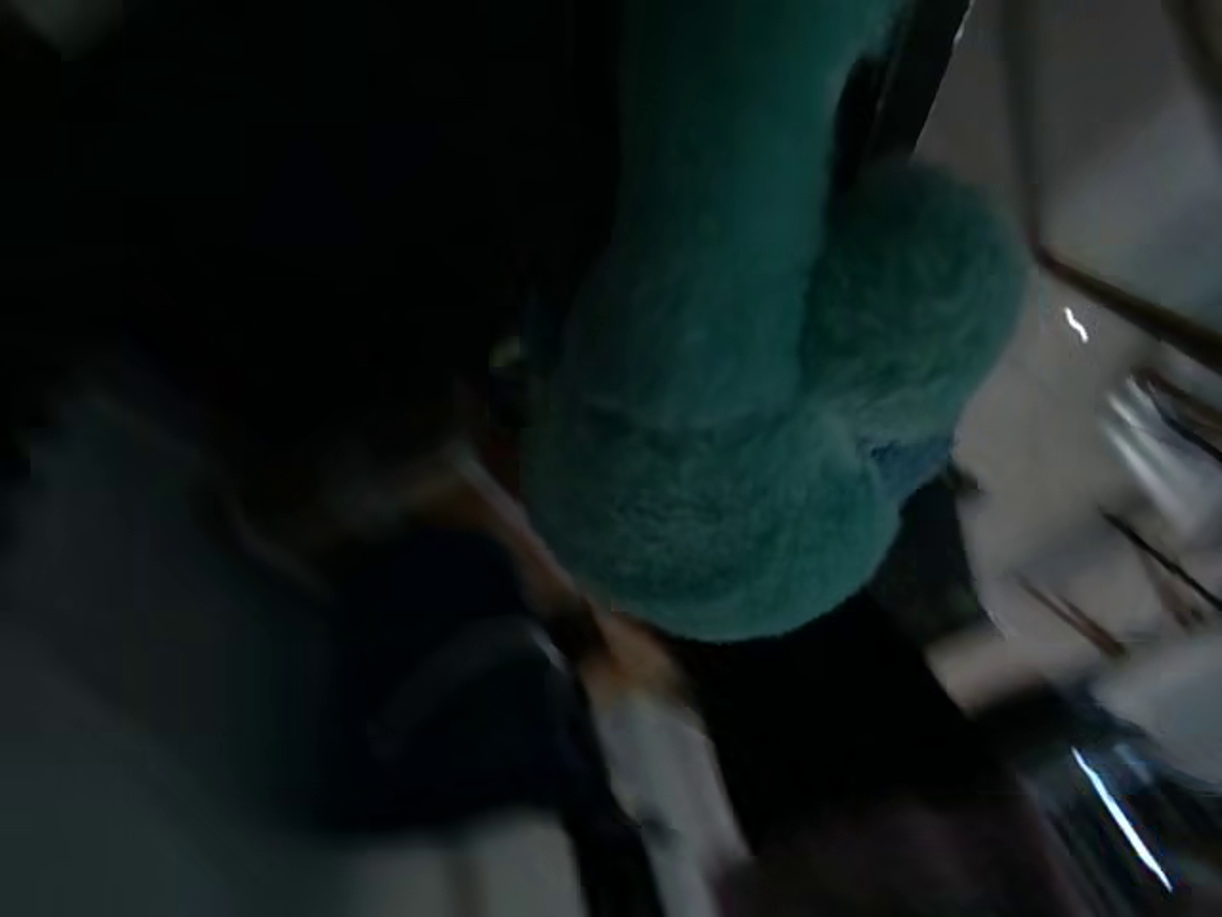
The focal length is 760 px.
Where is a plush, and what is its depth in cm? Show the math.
Location: (787, 310)
Endpoints: (591, 274), (992, 363)
Size in pixels = √((992 − 591)² + (363 − 274)²) = 411 px
True size ≈ 3.9 cm
Depth = focal length × true size / size in pixels = 760 × 3.9 / 411 = 7.2 cm
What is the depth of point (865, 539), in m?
0.092
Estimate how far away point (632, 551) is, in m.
0.081
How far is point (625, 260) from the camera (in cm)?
6.8
